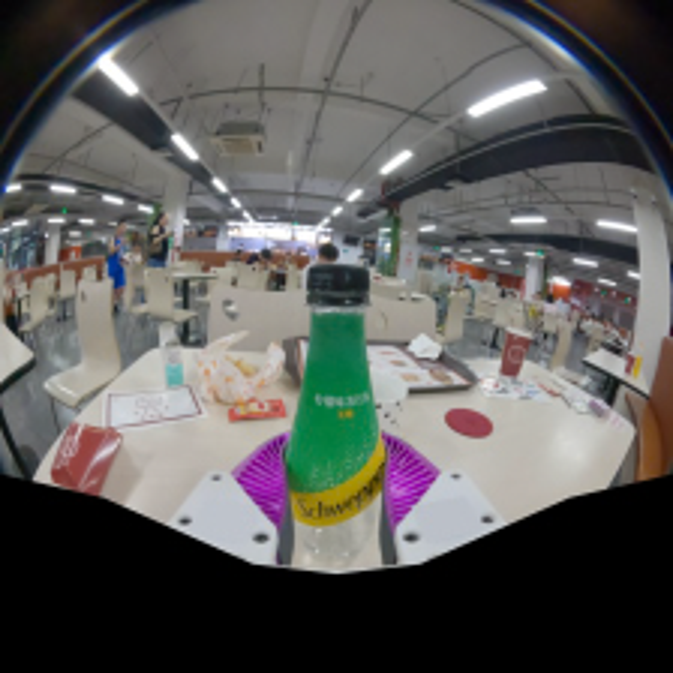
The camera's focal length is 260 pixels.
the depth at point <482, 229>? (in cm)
roughly 656.1 centimetres
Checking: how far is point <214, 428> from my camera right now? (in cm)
roughly 30.4 centimetres
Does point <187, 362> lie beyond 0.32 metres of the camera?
yes
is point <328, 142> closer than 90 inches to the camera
no
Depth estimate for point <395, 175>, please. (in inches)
roughly 212.6 inches
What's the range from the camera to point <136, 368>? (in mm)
roughly 405 millimetres
